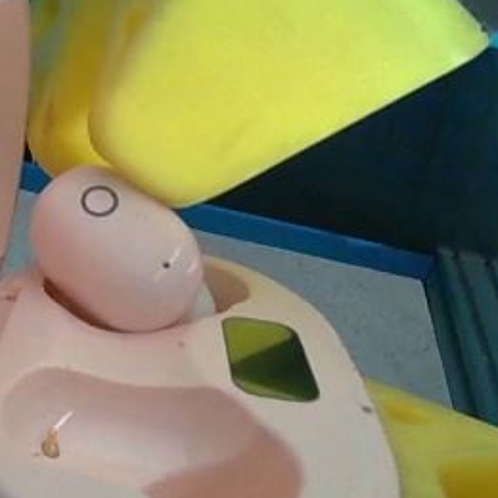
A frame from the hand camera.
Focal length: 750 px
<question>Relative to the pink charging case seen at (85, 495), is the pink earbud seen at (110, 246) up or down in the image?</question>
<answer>Up.</answer>
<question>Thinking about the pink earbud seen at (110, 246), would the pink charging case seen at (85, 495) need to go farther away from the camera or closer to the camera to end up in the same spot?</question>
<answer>Farther.</answer>
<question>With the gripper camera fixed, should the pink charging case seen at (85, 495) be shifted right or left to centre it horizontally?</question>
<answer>Right.</answer>
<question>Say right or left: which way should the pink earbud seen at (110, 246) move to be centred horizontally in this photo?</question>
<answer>Right.</answer>
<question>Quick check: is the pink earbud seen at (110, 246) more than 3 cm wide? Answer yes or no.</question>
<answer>No.</answer>
